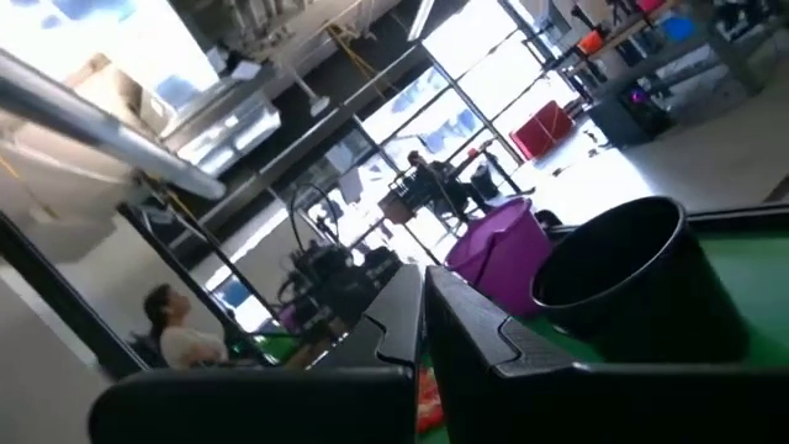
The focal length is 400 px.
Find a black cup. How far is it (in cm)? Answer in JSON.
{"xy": [629, 290], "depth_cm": 28.6}
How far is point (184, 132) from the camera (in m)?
3.373
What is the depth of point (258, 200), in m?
4.538
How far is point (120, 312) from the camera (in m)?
3.552
